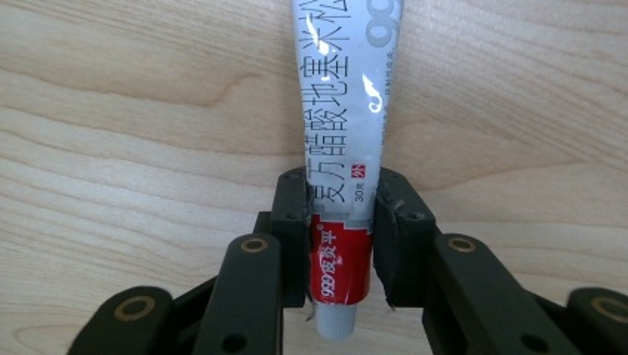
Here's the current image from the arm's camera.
If I'm looking through this camera, how far away is the grey-white ointment tube at <348, 95>? Roughly is fine. Use a full sentence.
From the viewpoint of this photo, the grey-white ointment tube at <348, 95> is 3 inches away.
distance from point <566, 287> to the grey-white ointment tube at <348, 95>? Roughly is fine. Use a full sentence.
The 3D distance between point <566, 287> and the grey-white ointment tube at <348, 95> comes to 5 inches.
Give an estimate of the distance between point <504, 68> and point <160, 159>. Roughly is fine. Use a full sentence.
Between point <504, 68> and point <160, 159>, the distance is 4 inches.
Distance of point <504, 68> from the lens? Roughly is fine. Use a full sentence.
Relative to the camera, point <504, 68> sits at a depth of 4 inches.
In three-dimensional space, how far apart are point <54, 292> and point <569, 86>? Roughly is fine. Use a full sentence.
The segment joining point <54, 292> and point <569, 86> has a length of 8 inches.
